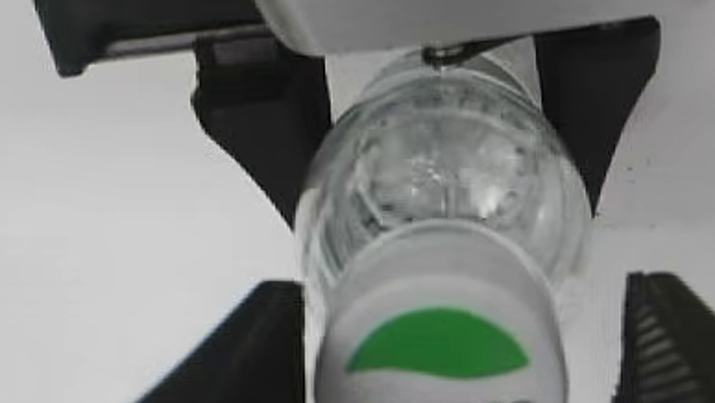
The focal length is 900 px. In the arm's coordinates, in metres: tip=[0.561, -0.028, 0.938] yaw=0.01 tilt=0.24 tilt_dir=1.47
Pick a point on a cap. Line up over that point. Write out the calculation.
Cap: pixel (436, 383)
Going straight down, the gripper lands at: (467, 344)
Error right in the picture ≈ -0.004 m
Error up in the picture ≈ 0.000 m
Picture right, in the arm's axes = (cos(yaw), sin(yaw)) = (cos(0.01), sin(0.01)) = (1.000, 0.010)
Picture up, in the arm's axes = (-sin(yaw), cos(yaw)) = (-0.010, 1.000)
Move = error right × picture right + error up × picture up = -0.004 × (1.000, 0.010) + 0.000 × (-0.010, 1.000) = (-0.004, 0.000) m
Goal = tip + move = (0.561, -0.028) + (-0.004, 0.000) = (0.557, -0.028) m
Length of the move = √((-0.004)² + 0.000²) = 0.004 m
Lined up already (within 0.02 m)? 0.004 < 0.02, so yes
